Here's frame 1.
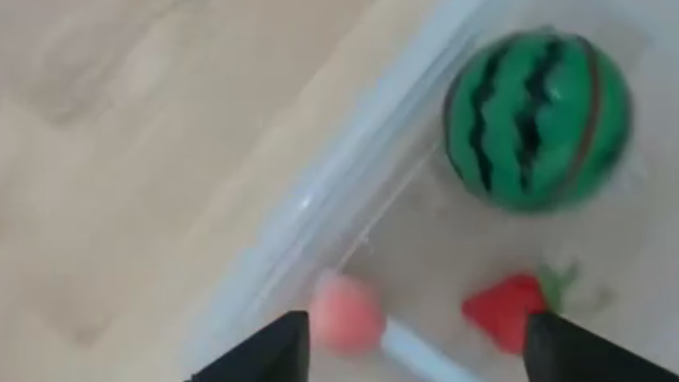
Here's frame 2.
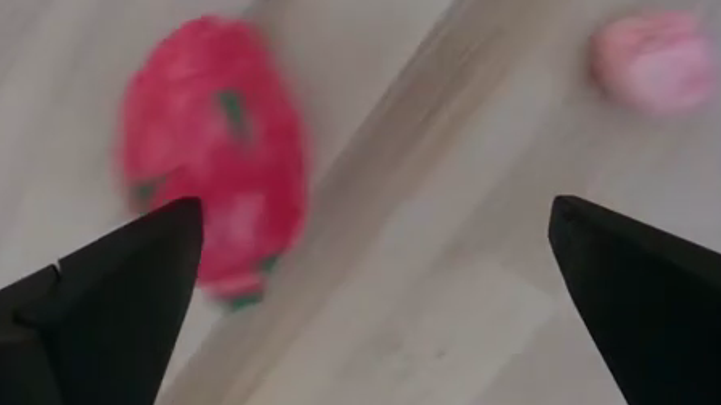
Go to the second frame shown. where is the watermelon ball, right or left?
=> Left.
